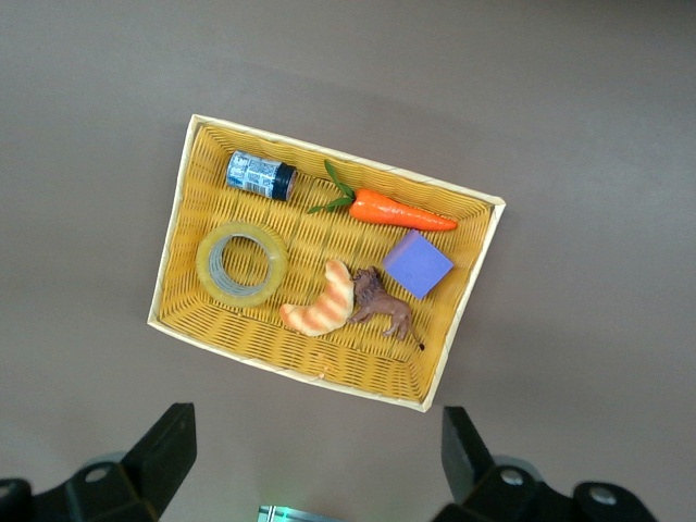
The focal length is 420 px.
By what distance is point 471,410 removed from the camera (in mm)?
619

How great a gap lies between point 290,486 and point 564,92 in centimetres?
69.1

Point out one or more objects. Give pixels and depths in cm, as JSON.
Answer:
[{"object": "yellow basket", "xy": [174, 224], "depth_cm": 53.1}]

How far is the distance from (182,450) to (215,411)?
1.797ft

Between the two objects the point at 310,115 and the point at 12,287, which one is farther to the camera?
the point at 12,287

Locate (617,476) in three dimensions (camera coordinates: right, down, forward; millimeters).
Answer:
(400, 322, 626)

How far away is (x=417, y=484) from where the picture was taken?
0.64m

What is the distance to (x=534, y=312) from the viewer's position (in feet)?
1.93

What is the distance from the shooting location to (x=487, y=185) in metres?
0.56

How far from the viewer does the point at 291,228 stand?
58.4cm

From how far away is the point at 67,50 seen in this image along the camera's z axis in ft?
1.83

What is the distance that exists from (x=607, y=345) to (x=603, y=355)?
0.051 feet

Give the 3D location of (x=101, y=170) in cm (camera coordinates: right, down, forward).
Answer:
(-34.8, -12.9, 58.4)

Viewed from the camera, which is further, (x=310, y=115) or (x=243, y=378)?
(x=243, y=378)

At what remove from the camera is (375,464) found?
2.105 ft

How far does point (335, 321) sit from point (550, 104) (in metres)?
0.40

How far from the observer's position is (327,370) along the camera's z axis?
56.3cm

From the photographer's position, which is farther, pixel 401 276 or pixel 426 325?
pixel 426 325
